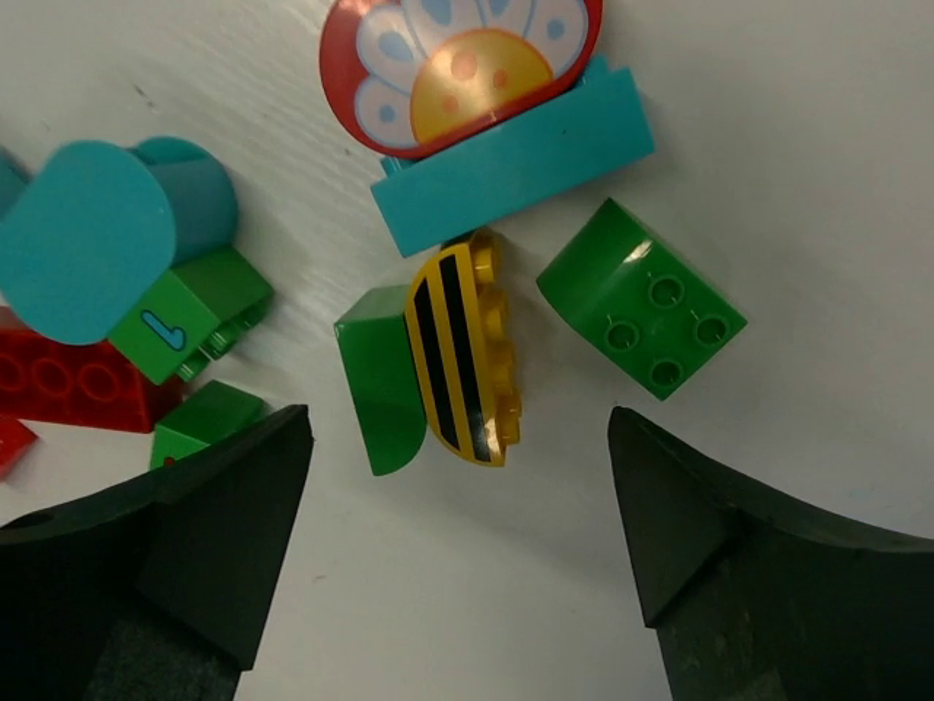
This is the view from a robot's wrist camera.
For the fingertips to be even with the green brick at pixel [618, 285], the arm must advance 2.7 centimetres.
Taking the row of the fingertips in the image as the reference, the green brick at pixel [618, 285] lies above it.
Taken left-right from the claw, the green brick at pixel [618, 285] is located 4.2 centimetres right.
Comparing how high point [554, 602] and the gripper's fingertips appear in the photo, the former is lower.
